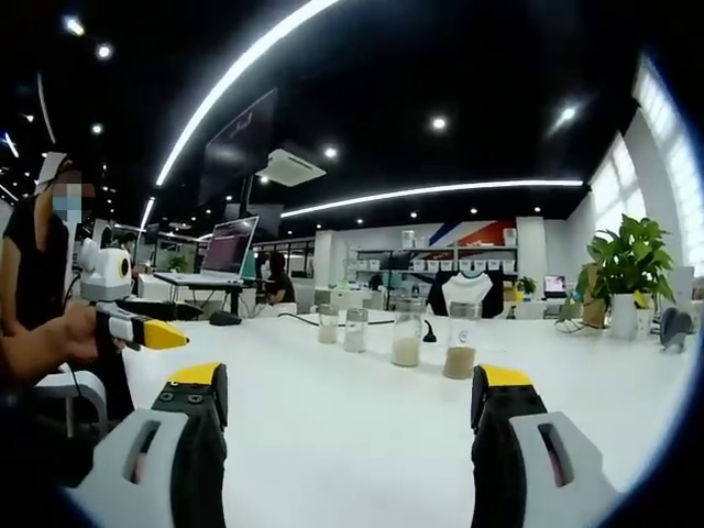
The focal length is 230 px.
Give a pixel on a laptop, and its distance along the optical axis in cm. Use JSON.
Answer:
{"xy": [229, 248], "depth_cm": 81.2}

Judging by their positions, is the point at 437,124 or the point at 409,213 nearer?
the point at 437,124

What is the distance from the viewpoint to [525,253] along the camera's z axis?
12.595 feet

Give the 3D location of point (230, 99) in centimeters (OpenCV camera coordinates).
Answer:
(-143.0, -198.1, 200.7)

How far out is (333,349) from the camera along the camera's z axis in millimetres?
469

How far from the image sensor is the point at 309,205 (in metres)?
5.25

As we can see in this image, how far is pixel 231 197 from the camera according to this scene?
4.49 m

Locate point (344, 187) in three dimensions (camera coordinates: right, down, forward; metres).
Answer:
(-0.090, -1.558, 4.577)

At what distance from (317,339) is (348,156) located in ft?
11.48

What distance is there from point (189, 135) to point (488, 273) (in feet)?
10.99

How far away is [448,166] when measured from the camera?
3429 mm

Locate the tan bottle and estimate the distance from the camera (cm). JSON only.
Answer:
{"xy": [460, 342], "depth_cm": 30.8}

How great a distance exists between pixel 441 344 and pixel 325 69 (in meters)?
2.53

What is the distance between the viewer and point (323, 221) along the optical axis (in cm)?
618.6

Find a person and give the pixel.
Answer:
(37, 285)

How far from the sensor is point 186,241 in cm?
473.5

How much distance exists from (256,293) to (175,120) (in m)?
2.75

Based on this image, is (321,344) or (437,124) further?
(437,124)

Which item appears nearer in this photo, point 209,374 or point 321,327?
point 209,374

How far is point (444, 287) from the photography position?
4.122 feet
